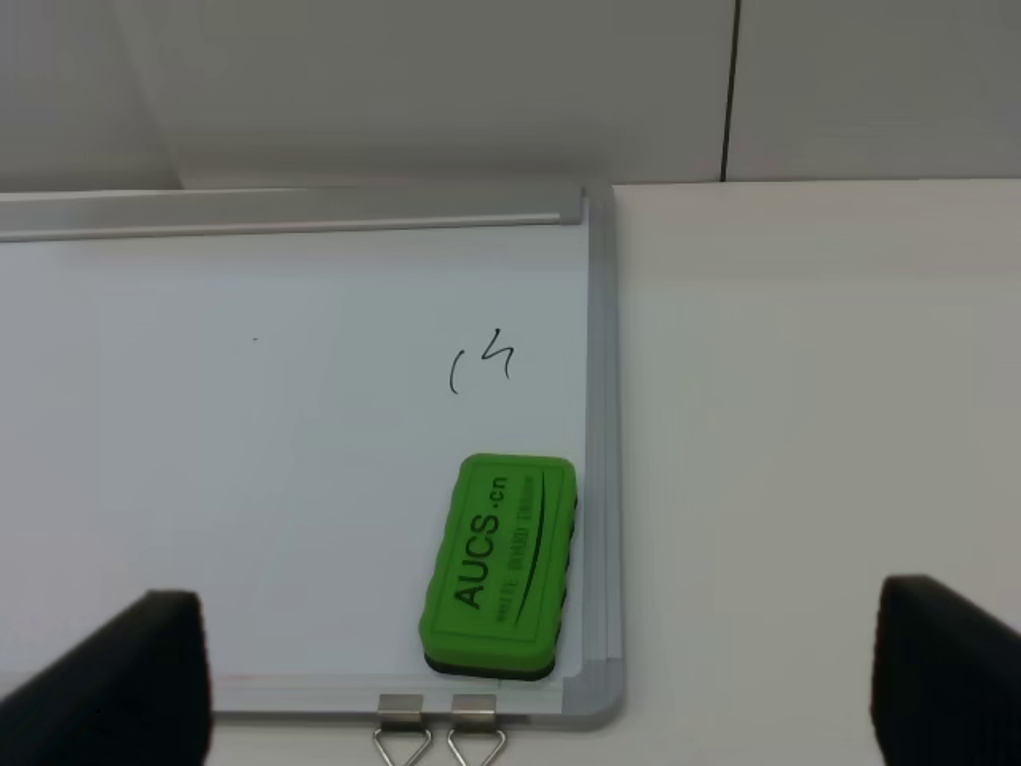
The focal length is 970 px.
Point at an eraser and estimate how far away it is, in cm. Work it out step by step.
Pixel: (500, 565)
Edges: (436, 557), (566, 573)
Size in pixels = sqrt((566 - 436)**2 + (573 - 557)**2) = 131 px
True size ~ 5.7 cm
Distance from the camera = focal length * true size / size in pixels = 970 * 5.7 / 131 = 42.2 cm
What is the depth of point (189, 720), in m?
0.11
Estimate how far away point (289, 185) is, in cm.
71.9
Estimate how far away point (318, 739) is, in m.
0.40
